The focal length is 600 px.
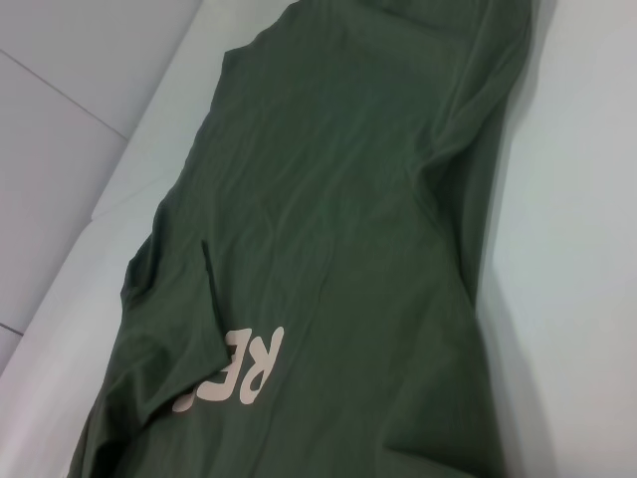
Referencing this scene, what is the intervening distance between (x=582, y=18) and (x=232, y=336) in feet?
0.980

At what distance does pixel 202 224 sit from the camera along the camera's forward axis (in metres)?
0.587

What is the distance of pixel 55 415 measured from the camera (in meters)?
0.622

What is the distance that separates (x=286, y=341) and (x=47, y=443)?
1.168 ft

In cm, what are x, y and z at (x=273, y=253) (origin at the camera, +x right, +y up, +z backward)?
(-3.9, -0.9, -45.1)

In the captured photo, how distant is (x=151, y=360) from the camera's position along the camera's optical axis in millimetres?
473

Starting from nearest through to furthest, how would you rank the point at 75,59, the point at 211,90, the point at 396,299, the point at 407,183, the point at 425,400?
the point at 425,400 → the point at 396,299 → the point at 407,183 → the point at 211,90 → the point at 75,59

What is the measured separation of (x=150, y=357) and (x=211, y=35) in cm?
72.0

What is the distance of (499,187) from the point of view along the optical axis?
12.50 inches

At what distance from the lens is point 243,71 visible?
0.751 meters

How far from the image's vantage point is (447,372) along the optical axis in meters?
0.270

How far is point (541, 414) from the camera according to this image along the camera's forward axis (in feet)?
0.774

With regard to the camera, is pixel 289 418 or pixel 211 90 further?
pixel 211 90

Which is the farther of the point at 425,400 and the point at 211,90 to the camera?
the point at 211,90

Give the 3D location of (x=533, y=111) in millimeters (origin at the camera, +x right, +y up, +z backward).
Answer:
(113, 71, -329)

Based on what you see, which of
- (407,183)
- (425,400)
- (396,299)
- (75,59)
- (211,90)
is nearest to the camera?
(425,400)

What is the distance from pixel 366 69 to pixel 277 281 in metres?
0.201

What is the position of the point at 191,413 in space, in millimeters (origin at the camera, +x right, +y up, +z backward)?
(-90, -117, -413)

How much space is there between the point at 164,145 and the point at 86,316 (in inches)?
11.14

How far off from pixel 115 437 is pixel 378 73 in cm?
34.2

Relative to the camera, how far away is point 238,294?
457mm

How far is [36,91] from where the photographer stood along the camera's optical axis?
3.317 ft

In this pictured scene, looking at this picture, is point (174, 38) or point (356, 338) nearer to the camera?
point (356, 338)
